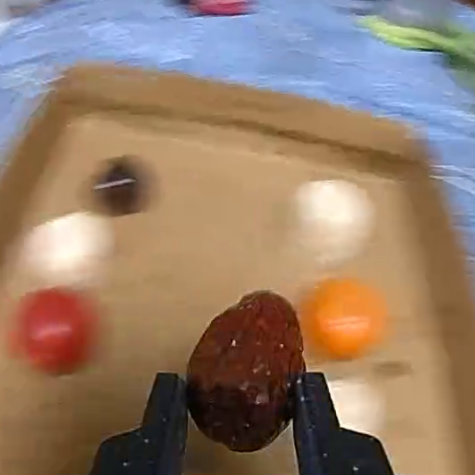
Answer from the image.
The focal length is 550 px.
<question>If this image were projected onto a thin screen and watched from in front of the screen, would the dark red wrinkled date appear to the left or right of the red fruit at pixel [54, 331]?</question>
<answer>right</answer>
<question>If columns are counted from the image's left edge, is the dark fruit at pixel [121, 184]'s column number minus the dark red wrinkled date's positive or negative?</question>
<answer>negative</answer>
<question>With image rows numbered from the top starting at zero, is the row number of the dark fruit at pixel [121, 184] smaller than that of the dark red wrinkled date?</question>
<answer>yes</answer>
